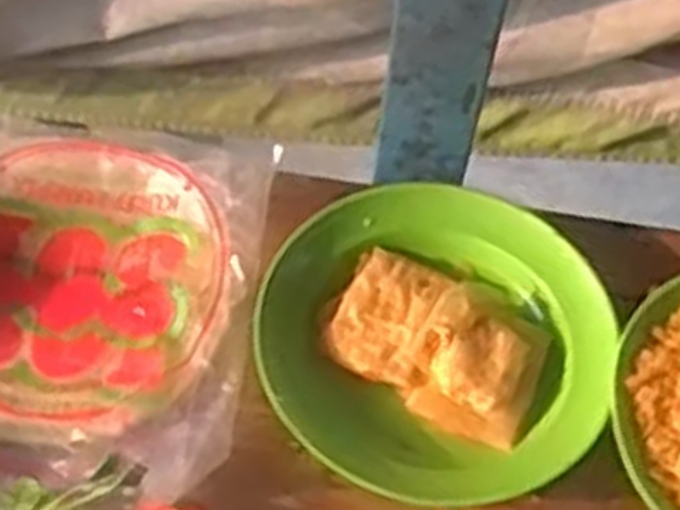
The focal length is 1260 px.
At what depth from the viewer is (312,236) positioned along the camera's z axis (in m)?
0.805

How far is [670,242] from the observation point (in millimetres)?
898

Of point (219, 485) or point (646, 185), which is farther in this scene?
point (646, 185)

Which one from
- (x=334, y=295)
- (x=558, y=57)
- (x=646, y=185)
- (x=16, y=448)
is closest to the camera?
(x=16, y=448)

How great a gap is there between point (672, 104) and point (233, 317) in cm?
47.6

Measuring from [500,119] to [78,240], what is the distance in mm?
442

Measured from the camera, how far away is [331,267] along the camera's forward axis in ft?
2.650

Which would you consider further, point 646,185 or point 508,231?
point 646,185

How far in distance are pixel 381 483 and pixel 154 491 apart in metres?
0.135

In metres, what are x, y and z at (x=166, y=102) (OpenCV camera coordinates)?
(-0.157, -0.138, 1.128)

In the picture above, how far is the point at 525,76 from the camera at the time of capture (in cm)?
105.3

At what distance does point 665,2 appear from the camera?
0.963 m

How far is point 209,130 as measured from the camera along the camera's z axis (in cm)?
112.7

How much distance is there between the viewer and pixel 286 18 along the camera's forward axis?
3.222ft

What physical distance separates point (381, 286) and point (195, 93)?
38.4 centimetres

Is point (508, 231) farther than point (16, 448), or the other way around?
point (508, 231)

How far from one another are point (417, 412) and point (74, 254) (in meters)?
0.243

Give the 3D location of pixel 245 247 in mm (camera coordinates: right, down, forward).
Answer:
(-61, -5, 815)

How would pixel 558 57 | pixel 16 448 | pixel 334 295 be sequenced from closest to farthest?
pixel 16 448 < pixel 334 295 < pixel 558 57

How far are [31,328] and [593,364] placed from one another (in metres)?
0.349

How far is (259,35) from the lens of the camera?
3.371 feet

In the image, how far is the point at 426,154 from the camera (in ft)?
2.776

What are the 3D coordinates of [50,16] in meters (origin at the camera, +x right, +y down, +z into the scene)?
(-0.228, -0.188, 0.981)
